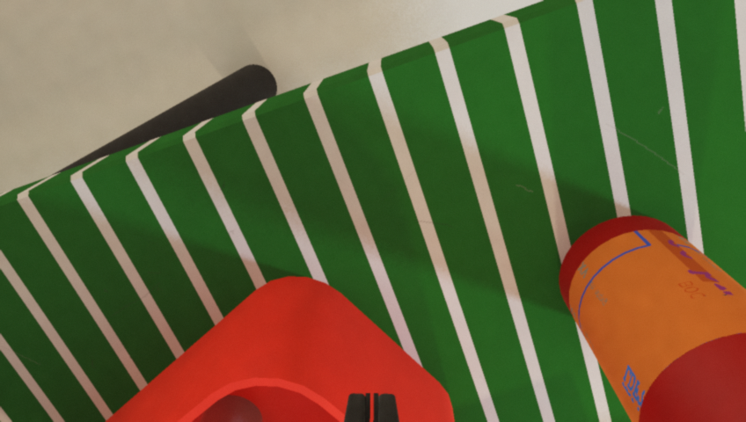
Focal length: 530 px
lateral correction for the bottle @ (659, 321)	right by 9.3cm
tool-frame planar fingertip move to the spot at (731, 128)	right by 14.6cm, up by 3.7cm
the bottle @ (659, 321) forward distance from tips along the gripper's axis	4.7cm
the spot at (418, 339) left or right of hand	right
the spot at (667, 287) sideways correction	right by 10.1cm
